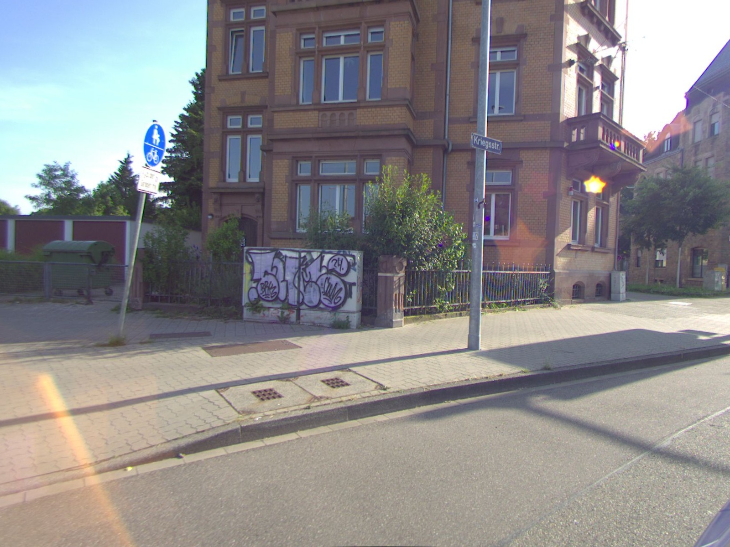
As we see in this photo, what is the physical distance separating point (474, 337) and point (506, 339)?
97 cm

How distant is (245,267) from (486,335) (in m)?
4.72

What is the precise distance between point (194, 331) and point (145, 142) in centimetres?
302

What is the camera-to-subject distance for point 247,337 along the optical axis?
279 inches

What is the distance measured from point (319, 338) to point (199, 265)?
403cm

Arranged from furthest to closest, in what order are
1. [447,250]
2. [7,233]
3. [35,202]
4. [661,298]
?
[35,202] > [7,233] > [661,298] > [447,250]

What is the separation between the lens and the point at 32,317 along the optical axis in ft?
28.7

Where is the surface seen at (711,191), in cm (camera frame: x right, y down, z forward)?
(1872, -425, 2357)

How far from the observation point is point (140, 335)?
6.98 metres

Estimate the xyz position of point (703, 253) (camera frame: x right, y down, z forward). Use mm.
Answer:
(29685, -1671, 38385)

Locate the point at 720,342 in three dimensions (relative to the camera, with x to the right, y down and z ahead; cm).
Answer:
(641, 120, 790)

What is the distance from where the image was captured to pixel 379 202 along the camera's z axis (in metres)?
8.53

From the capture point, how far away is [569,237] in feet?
45.8

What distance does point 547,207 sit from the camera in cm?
1337

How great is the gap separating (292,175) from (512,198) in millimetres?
6758

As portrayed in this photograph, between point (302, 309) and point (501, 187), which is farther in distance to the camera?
point (501, 187)

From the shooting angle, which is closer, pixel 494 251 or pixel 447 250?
pixel 447 250

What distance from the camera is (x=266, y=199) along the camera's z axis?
50.2 feet

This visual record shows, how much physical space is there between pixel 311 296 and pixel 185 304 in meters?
3.03

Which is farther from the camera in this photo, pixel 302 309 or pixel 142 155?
pixel 302 309

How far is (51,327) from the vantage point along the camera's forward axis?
25.5 feet

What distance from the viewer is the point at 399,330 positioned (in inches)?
317

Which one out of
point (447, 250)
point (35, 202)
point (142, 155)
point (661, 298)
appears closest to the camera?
point (142, 155)
